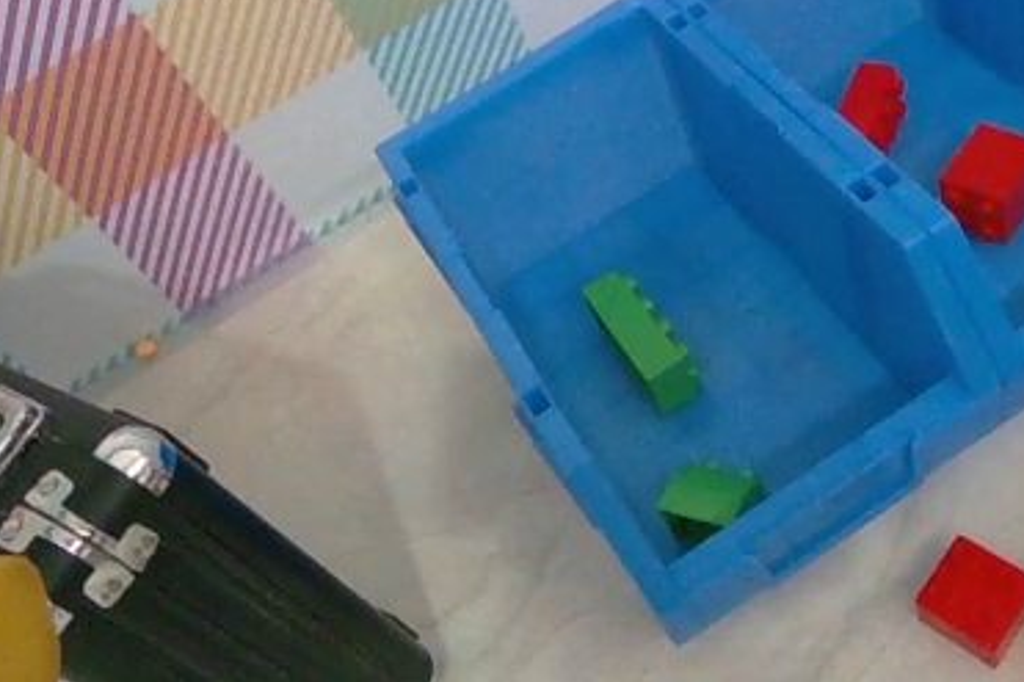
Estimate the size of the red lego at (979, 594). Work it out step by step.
True span ~ 3.4 cm
Edge pixels: (952, 640), (1000, 559)
Span in the image = sqrt((1000 - 952)**2 + (640 - 559)**2) = 94 px
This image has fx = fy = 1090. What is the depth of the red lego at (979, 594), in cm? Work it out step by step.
Distance = focal length * true span / span in the image = 1090 * 3.4 / 94 = 39.4 cm
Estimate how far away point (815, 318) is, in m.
0.499
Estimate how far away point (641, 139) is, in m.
0.556
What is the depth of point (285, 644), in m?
0.349
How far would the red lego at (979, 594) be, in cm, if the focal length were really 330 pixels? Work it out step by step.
Distance = focal length * true span / span in the image = 330 * 3.4 / 94 = 11.9 cm
